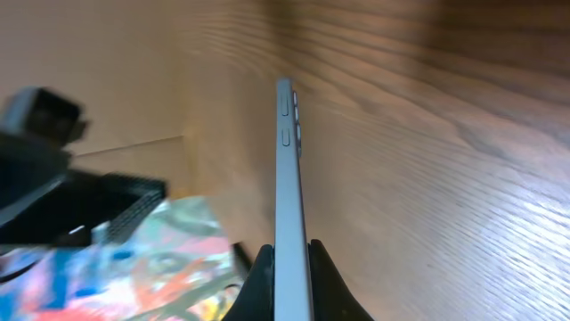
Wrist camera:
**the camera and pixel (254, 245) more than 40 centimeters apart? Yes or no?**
Yes

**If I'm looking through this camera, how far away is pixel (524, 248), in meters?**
About 0.151 meters

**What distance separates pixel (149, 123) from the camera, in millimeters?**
About 804 millimeters

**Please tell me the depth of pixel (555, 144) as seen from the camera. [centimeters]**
About 13.1 centimeters

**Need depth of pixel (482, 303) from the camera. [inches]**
About 7.0 inches

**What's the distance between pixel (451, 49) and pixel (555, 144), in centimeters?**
About 6.9 centimeters

